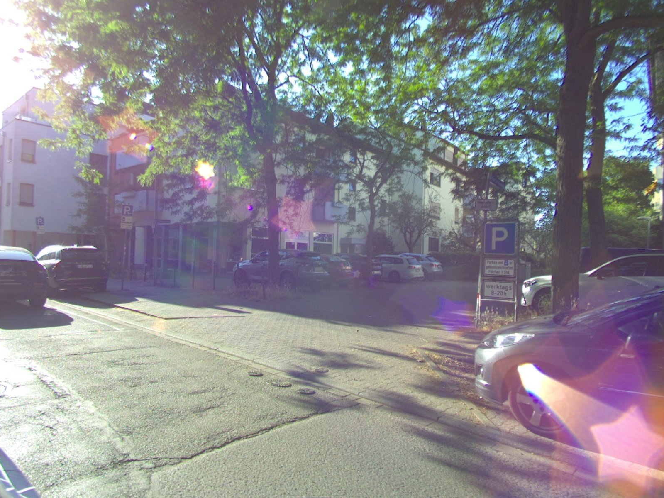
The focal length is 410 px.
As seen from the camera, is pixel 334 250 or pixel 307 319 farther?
pixel 334 250

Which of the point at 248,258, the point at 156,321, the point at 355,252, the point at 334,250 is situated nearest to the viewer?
the point at 156,321

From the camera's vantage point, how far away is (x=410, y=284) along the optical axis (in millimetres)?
21803

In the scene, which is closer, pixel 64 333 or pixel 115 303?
pixel 64 333

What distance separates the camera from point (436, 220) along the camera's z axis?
35677 mm

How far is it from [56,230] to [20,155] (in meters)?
5.30

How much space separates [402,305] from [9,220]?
91.0 feet

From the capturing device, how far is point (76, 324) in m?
9.61

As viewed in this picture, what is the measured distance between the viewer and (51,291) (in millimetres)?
10081

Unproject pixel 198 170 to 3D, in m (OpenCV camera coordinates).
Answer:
(-4.81, -2.77, 14.84)

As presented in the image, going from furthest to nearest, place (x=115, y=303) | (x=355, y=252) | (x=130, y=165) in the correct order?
(x=355, y=252)
(x=130, y=165)
(x=115, y=303)

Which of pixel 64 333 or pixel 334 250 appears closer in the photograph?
pixel 64 333

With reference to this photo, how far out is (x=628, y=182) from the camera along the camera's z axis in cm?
1508

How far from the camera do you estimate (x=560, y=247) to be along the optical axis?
8567mm

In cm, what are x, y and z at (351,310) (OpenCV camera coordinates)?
(59, 182, 1270)

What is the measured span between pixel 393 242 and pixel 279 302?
23222mm

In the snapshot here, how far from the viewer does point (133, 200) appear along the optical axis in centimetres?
2468

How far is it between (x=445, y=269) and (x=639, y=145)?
13811 millimetres

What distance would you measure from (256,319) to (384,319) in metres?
3.30

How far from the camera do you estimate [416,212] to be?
3387 centimetres

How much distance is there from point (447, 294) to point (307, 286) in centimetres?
799

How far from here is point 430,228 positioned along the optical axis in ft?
102

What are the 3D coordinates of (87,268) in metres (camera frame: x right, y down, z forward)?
(-8.60, 0.67, 14.33)
